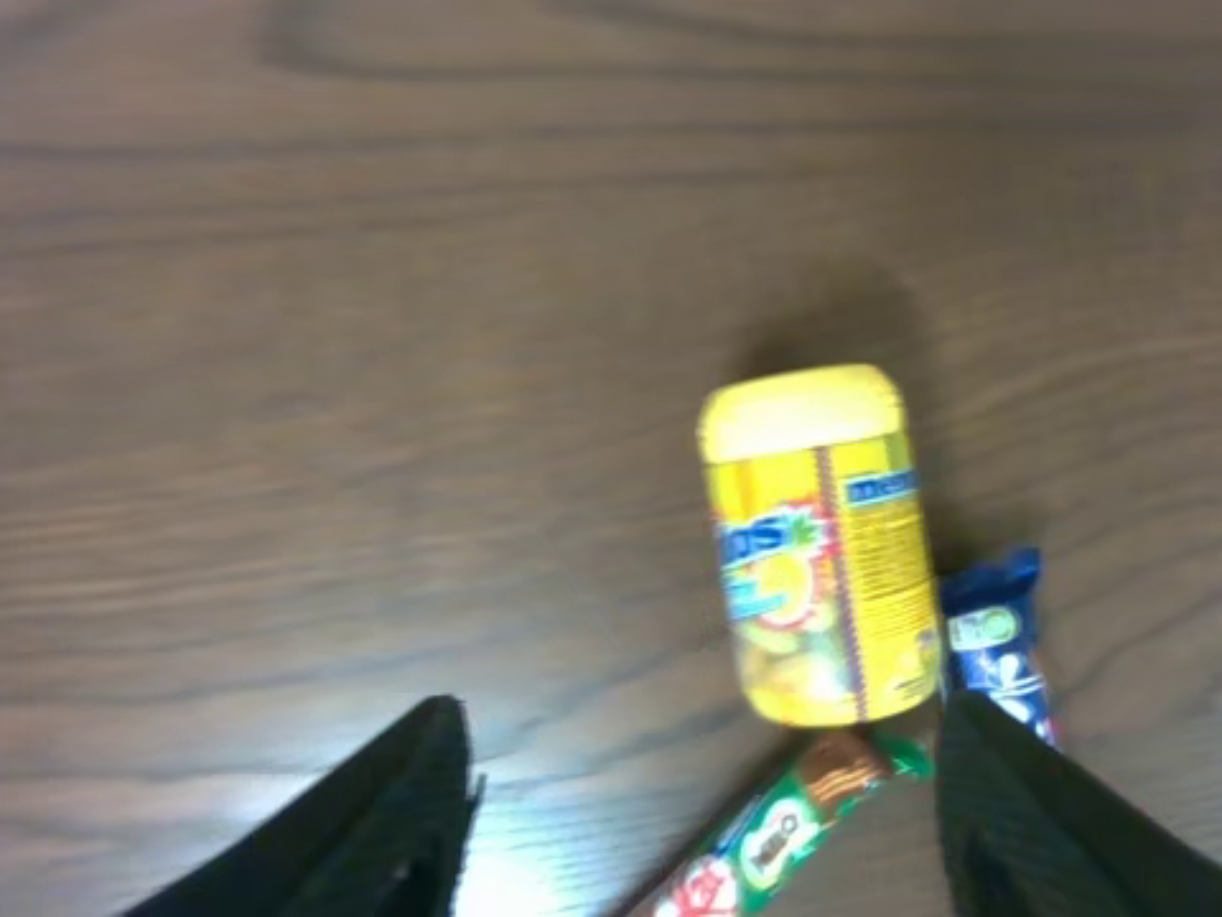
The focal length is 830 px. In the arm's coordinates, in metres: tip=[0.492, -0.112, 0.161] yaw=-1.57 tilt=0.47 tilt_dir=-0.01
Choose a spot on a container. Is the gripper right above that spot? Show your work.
Container: at (805, 444)
Going straight down, the gripper lands at: (691, 588)
Error right in the picture ≈ 0.028 m
Error up in the picture ≈ 0.042 m
Picture right, in the arm's axes = (cos(yaw), sin(yaw)) = (cos(-1.57), sin(-1.57)) = (0.001, -1.000)
Picture up, in the arm's axes = (-sin(yaw), cos(yaw)) = (1.000, 0.001)
Move = error right · picture right + error up · picture up = 0.028 · (0.001, -1.000) + 0.042 · (1.000, 0.001) = (0.042, -0.028) m
Goal = tip + move = (0.492, -0.112) + (0.042, -0.028) = (0.534, -0.140) m
Length of the move = √(0.042² + (-0.028)²) = 0.050 m
Lined up (within 0.02 m)? 0.050 ≥ 0.02, so no
